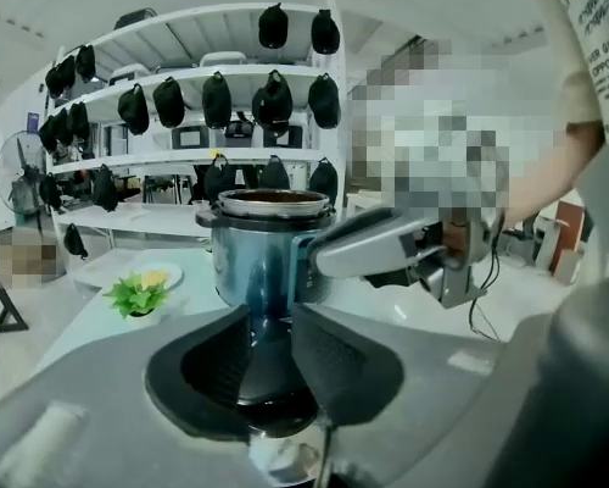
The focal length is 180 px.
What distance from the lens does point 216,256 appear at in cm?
31.5

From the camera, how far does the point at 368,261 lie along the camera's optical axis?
4.80 inches

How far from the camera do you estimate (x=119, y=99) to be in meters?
0.43

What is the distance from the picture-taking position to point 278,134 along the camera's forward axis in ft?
2.47

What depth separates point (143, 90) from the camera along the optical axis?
1.655 feet

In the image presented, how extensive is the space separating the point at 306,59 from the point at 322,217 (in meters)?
1.58

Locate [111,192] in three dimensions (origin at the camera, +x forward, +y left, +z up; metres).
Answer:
(0.653, 1.052, 0.249)

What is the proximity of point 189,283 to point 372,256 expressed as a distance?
436 mm

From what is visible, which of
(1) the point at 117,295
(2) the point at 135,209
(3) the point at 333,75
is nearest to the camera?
(1) the point at 117,295

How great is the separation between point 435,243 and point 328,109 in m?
0.84

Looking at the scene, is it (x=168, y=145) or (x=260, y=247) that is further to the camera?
(x=168, y=145)

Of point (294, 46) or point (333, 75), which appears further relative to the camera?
point (294, 46)

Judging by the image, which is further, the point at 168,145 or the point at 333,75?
the point at 168,145

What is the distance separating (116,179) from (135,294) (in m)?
2.45

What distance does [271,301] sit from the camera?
0.991 feet

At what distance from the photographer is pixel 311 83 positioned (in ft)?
2.46

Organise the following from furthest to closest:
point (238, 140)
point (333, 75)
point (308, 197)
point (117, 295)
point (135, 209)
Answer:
point (238, 140) → point (135, 209) → point (333, 75) → point (308, 197) → point (117, 295)

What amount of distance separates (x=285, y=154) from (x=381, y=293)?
0.71m

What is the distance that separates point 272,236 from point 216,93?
29.72 inches

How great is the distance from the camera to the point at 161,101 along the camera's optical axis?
51.3cm

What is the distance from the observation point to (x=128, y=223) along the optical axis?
764mm

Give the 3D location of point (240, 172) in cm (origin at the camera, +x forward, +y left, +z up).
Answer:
(173.4, 65.6, 73.8)

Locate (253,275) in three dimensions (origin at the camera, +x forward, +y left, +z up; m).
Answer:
(0.285, 0.079, -0.051)
